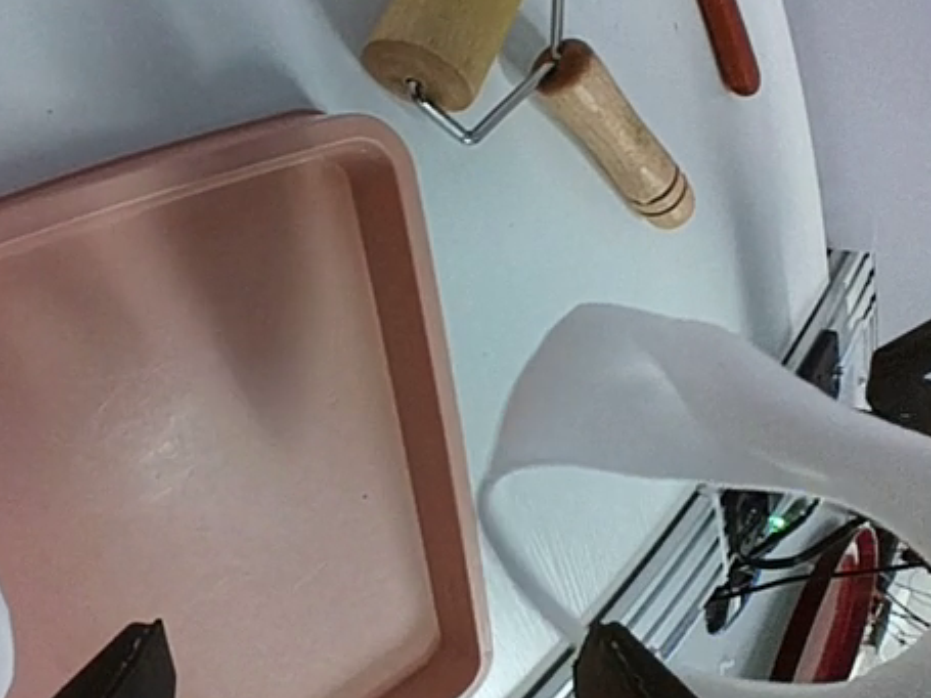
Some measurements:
Query: Please report the left/right offset of the smooth wooden roller handle @ (580, 91) from the gripper.
Result: right 2.9 inches
Query: I need to center on the pink tray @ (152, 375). Shift left or right?
Result: left
Query: Measure how far the smooth wooden roller handle @ (580, 91) sits above or below the gripper's centerline in the wrist view.
Result: up 2.0 inches
Query: Advance the TCP 4 inches along its approach direction: would it remain short of the smooth wooden roller handle @ (580, 91)? Write 1 for yes and 0 for no.
Result: 1
